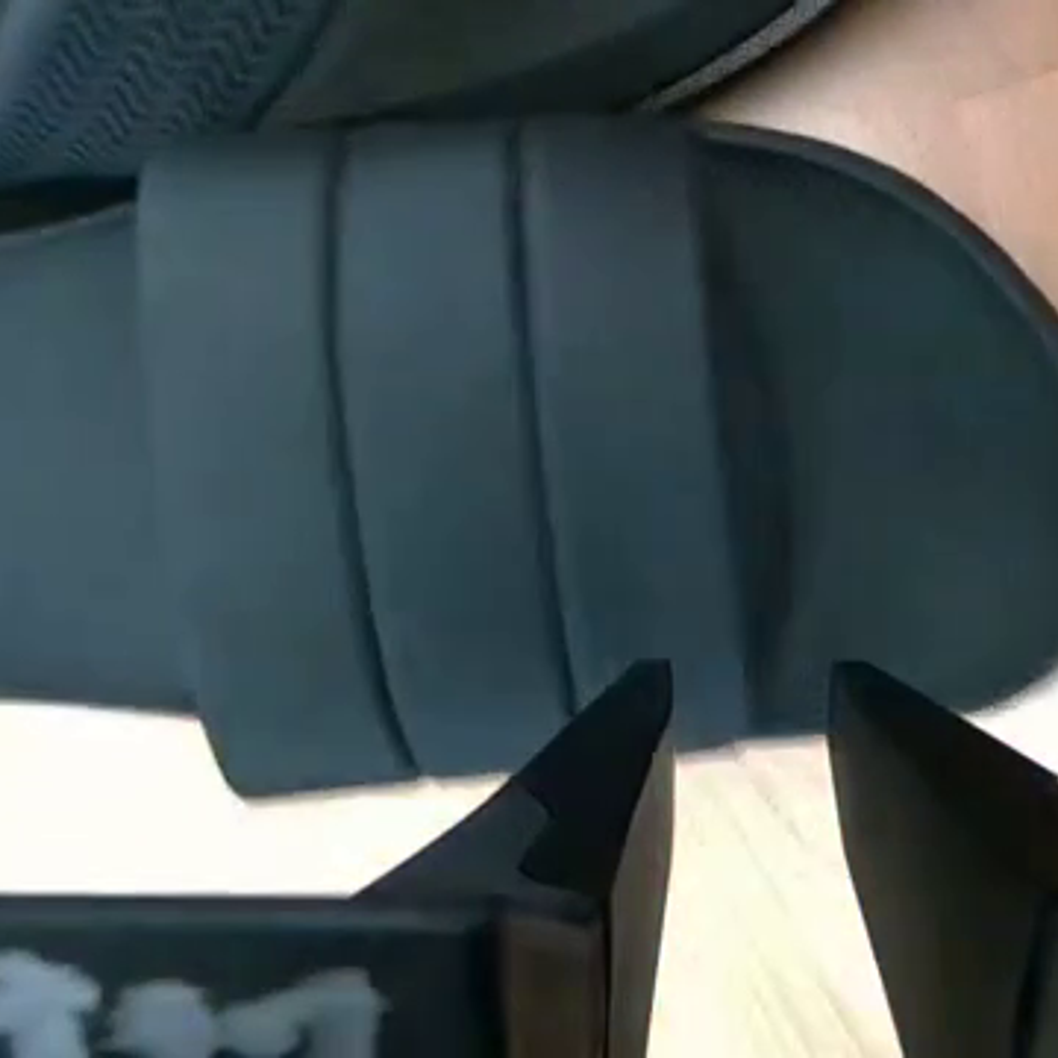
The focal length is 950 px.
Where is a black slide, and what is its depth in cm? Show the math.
Location: (459, 412)
Opposite edges: (367, 129), (433, 770)
Span in the image = sqrt((433 - 367)**2 + (770 - 129)**2) = 644 px
Real span ~ 8.5 cm
Depth = focal length * real span / span in the image = 950 * 8.5 / 644 = 12.5 cm
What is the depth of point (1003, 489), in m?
0.14
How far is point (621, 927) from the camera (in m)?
0.06
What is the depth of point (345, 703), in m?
0.12
